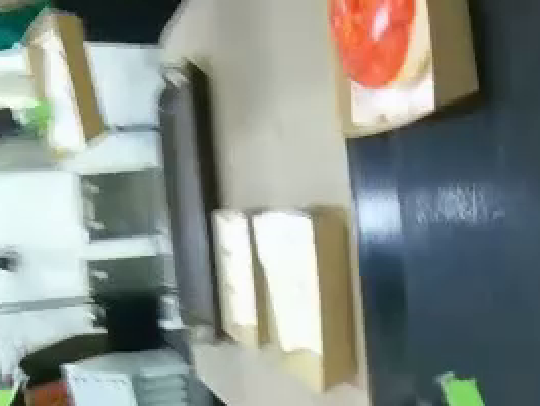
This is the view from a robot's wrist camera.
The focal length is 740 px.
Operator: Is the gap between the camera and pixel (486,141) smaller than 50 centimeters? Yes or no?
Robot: Yes.
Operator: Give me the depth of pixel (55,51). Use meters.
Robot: About 0.710 meters.
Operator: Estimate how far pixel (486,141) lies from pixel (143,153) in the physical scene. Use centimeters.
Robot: About 448.8 centimeters.
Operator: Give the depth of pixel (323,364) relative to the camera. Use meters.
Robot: About 0.574 meters.
